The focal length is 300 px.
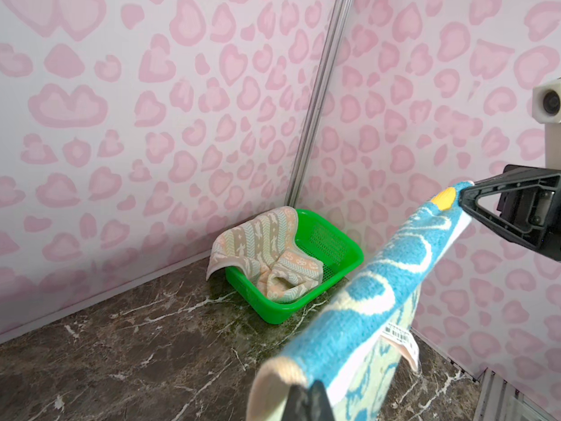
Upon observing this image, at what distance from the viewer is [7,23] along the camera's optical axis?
423 mm

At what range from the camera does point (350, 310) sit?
4.56 inches

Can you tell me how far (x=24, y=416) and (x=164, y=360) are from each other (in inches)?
7.90

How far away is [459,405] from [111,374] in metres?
0.716

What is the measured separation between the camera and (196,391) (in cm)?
54.9

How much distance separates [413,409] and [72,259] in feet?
2.456

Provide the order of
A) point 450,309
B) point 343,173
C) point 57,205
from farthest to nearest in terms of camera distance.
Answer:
point 343,173 > point 450,309 > point 57,205

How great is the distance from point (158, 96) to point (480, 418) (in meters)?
0.914

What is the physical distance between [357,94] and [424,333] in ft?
2.183

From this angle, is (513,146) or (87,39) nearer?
(87,39)

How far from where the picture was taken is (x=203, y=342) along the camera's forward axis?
630 millimetres

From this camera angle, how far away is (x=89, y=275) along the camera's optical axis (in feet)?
2.169

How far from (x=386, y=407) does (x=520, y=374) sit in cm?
38.5

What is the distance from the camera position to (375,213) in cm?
87.1

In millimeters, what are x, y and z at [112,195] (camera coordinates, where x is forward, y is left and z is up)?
(617, 323, 26)

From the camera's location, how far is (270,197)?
983 mm

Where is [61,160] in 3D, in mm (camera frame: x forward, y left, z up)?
(531, 356, 76)

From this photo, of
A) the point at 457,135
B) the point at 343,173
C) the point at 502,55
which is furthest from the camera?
the point at 343,173

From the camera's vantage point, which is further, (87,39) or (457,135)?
(457,135)

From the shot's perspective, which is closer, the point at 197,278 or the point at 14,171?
the point at 14,171

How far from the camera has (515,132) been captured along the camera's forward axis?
605mm

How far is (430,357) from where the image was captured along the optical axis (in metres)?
0.717

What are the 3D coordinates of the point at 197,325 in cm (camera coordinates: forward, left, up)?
(65.8, 17.6, -23.3)
